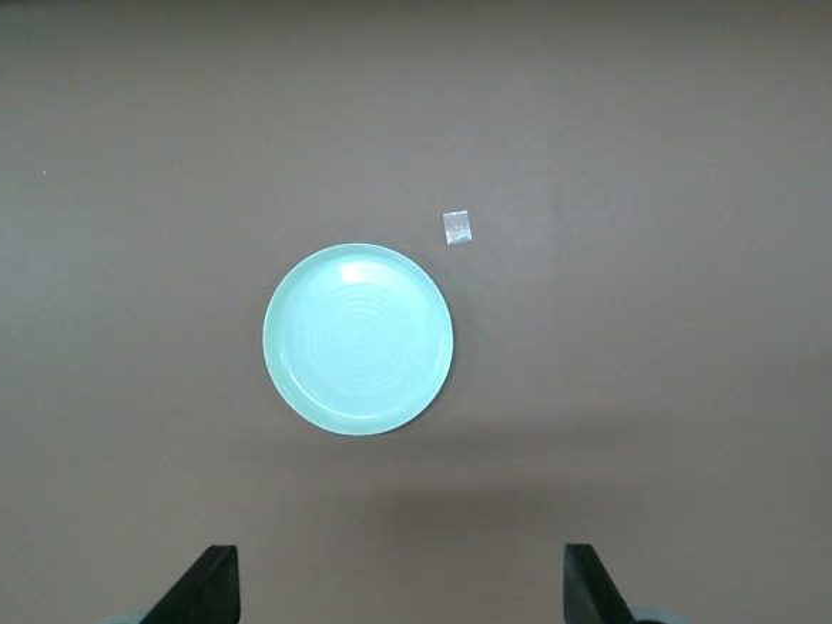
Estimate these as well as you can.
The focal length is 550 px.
Q1. Given the gripper's current pointing direction, how far ahead of the fingertips is the green plate at (358, 339)? (Unit: millimeters)
A1. 383

Q2. For the next grasp on the small square tag at (459, 225), shift left or shift right?
A2. right

Q3. How much more forward travel do the fingers need to be level with the small square tag at (459, 225)? (Unit: millimeters)
A3. 382

Q4. To have my jaws aim straight at the small square tag at (459, 225), which way in my camera view: up or down?
A4. up

